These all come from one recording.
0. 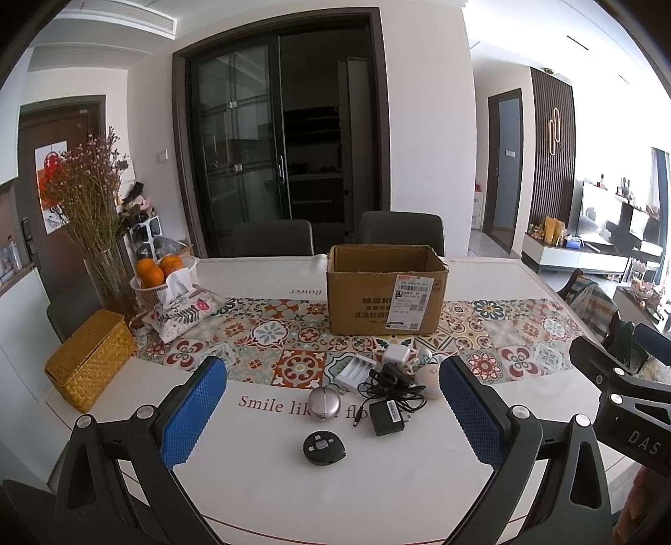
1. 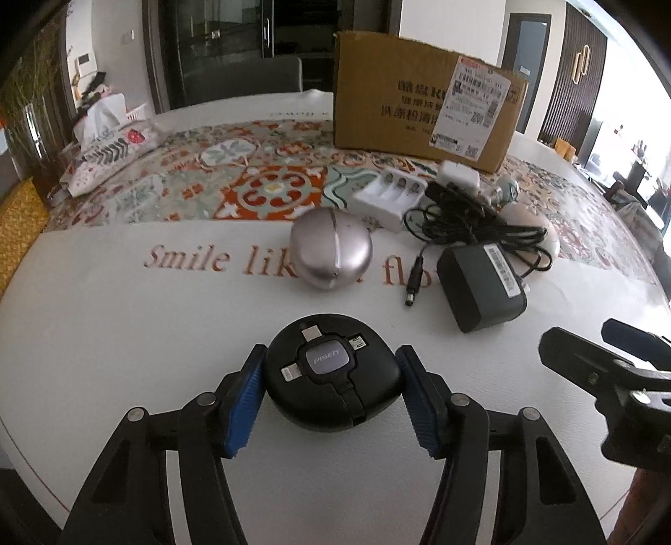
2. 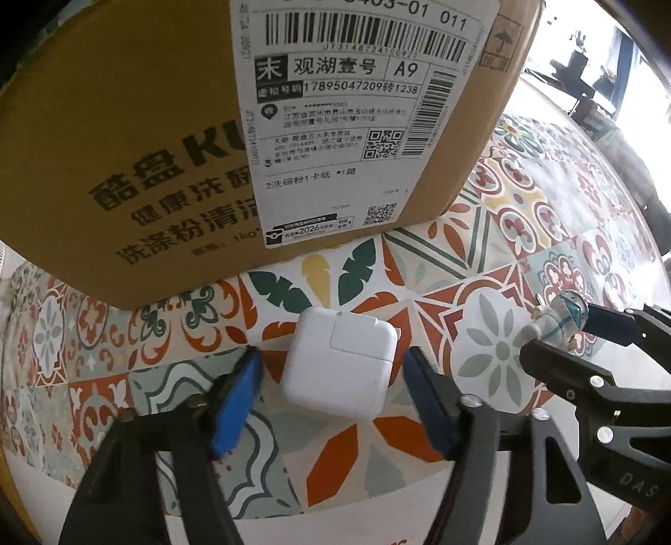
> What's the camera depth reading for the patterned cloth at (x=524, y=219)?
about 16.4 centimetres
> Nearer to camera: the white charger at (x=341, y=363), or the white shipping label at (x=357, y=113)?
the white shipping label
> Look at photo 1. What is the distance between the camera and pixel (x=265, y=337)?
about 14.0 centimetres
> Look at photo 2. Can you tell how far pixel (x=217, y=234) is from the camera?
about 10.2 centimetres
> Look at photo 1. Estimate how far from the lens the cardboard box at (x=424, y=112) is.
about 22.8 centimetres
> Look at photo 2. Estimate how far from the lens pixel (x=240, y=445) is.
about 11.1 centimetres
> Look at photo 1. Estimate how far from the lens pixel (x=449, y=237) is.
about 17.6 centimetres
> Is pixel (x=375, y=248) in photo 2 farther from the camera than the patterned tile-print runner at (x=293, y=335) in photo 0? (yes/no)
no
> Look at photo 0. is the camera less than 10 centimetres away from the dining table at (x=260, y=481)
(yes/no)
no
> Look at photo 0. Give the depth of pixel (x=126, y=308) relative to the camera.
about 57.9 centimetres
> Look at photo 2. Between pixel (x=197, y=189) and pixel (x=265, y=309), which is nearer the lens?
pixel (x=197, y=189)
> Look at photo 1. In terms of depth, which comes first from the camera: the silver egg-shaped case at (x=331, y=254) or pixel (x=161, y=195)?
the silver egg-shaped case at (x=331, y=254)
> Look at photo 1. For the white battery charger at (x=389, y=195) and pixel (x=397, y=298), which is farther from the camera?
the white battery charger at (x=389, y=195)
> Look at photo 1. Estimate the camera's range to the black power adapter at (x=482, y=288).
about 13.1 centimetres
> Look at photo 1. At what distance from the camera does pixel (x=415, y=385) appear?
about 8.7 centimetres
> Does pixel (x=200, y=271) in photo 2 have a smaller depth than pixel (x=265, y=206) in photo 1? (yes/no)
yes
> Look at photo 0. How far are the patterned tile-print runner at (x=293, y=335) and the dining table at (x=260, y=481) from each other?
about 33.4 centimetres
